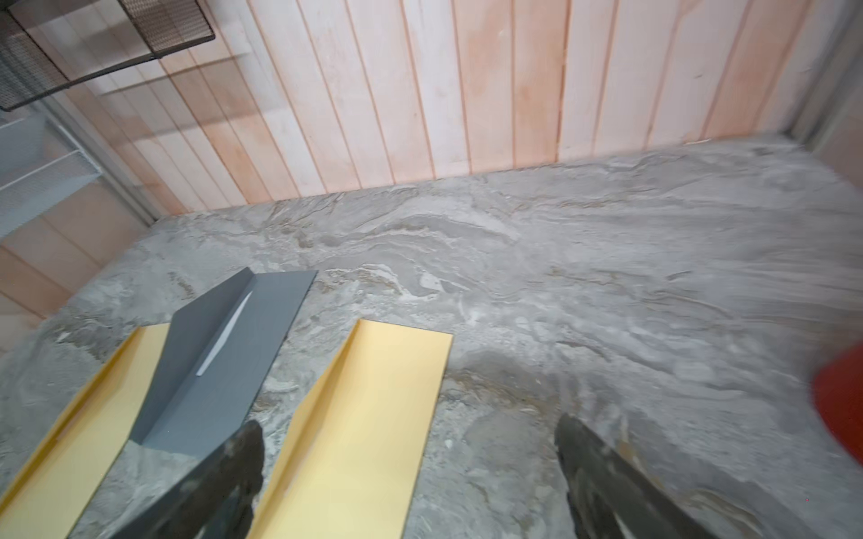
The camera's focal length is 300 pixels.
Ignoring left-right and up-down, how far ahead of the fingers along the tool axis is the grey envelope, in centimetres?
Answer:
Roughly 22.1 cm
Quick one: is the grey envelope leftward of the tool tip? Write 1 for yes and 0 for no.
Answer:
1
